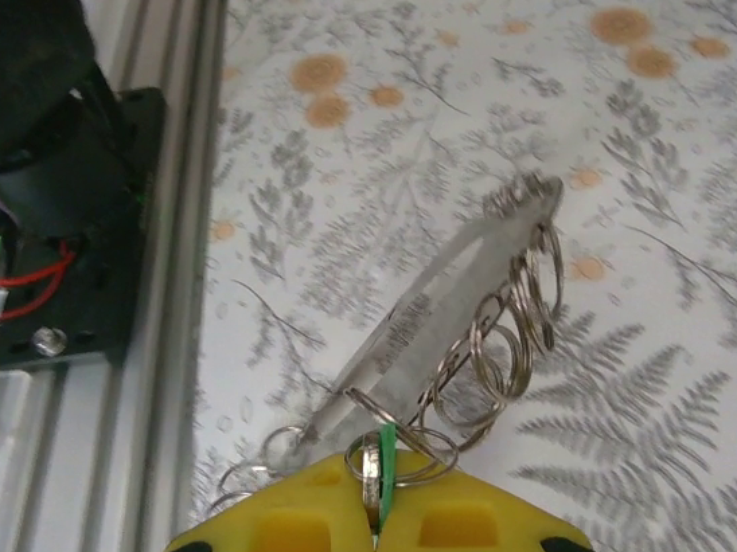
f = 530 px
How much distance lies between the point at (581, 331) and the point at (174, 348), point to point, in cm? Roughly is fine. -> 20 cm
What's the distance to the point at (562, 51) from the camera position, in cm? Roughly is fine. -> 34 cm
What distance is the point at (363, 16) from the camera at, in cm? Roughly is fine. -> 39 cm
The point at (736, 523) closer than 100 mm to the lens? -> no
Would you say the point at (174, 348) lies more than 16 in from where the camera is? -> no
